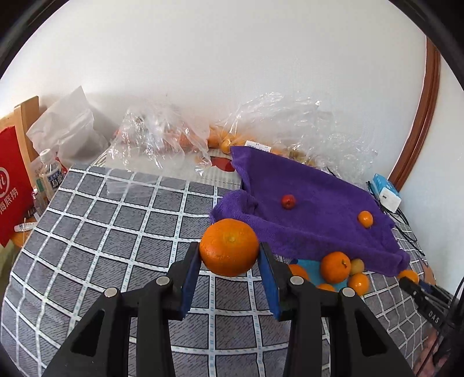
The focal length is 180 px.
Hey, how wide's the large orange at 229,245?
A) 2 cm
B) 6 cm
C) 4 cm
D) 11 cm
C
What's the camera depth reading for the grey checked cloth?
A) 8 cm
B) 4 cm
C) 16 cm
C
Estimate the real-world distance between the grey checked cloth at 94,240 and the purple towel at 322,224.
A) 32 cm
B) 54 cm
C) 19 cm
A
